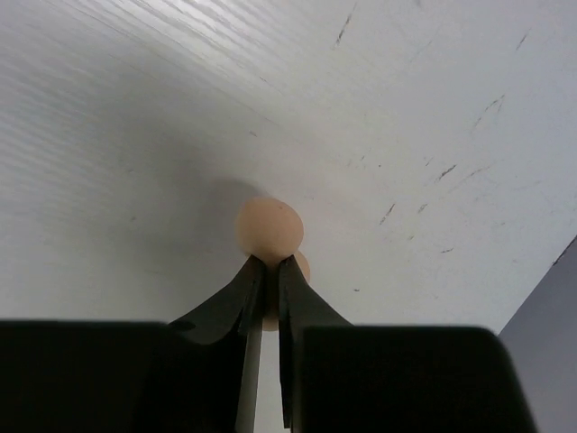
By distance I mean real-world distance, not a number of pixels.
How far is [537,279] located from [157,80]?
0.329m

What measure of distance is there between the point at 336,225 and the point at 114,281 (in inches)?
4.82

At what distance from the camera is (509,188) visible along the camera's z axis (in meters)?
0.242

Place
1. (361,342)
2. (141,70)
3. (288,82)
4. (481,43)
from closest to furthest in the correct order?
1. (361,342)
2. (141,70)
3. (288,82)
4. (481,43)

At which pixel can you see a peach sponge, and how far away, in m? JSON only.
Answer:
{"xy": [269, 225], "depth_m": 0.146}

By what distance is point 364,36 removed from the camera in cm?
16.5

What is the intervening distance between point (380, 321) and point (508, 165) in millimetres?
138

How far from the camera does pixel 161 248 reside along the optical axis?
0.177 meters

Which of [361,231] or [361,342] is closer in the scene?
[361,342]

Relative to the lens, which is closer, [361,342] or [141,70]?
[361,342]

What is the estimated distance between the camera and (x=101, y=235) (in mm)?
165

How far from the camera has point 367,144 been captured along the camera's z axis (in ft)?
0.625

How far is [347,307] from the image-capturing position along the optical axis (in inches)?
9.37

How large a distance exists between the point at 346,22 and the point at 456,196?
130 millimetres

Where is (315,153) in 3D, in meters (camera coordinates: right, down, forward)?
(0.014, -0.035, 0.183)

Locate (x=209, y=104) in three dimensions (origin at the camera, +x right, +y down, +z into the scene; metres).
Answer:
(-0.035, -0.052, 0.156)

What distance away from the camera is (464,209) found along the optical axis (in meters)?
0.236

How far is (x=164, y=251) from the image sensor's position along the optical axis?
17.8 centimetres
